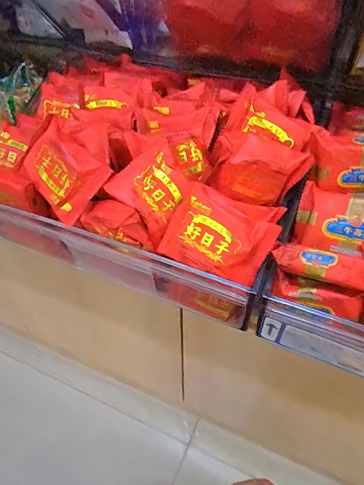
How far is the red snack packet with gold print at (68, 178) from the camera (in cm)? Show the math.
Endpoints: (102, 122), (44, 199)
Real span ≈ 8.3 cm
Span in pixels = sqrt((102 - 44)^2 + (199 - 122)^2) = 96 px
Focal length ≈ 360 px
Depth = focal length * real span / span in pixels = 360 * 8.3 / 96 = 31.1 cm
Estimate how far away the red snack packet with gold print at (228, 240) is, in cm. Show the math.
Endpoints: (174, 212), (272, 248)
Real span ≈ 8.4 cm
Span in pixels = sqrt((272 - 174)^2 + (248 - 212)^2) = 104 px
Depth = focal length * real span / span in pixels = 360 * 8.4 / 104 = 29.1 cm
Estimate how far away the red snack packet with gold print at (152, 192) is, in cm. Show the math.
Endpoints: (106, 183), (160, 242)
Real span ≈ 6.6 cm
Span in pixels = sqrt((160 - 106)^2 + (242 - 183)^2) = 80 px
Depth = focal length * real span / span in pixels = 360 * 6.6 / 80 = 29.7 cm
